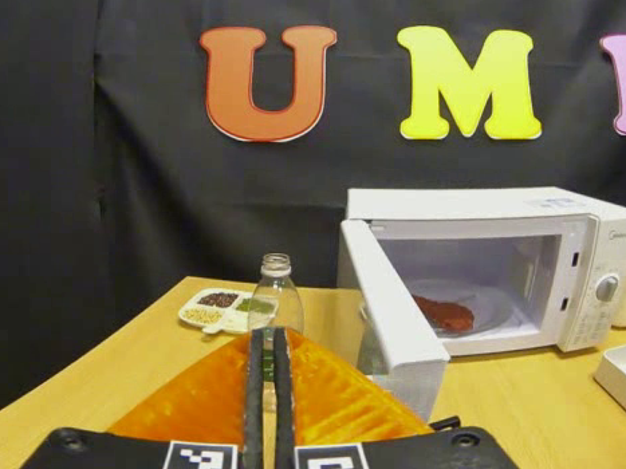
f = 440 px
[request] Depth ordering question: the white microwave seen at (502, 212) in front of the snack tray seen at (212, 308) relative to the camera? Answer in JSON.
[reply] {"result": true}
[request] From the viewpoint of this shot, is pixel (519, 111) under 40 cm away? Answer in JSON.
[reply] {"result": false}
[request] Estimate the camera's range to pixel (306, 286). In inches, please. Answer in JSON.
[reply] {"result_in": 39.1}
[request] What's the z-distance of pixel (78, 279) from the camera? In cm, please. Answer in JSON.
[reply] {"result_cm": 87.8}
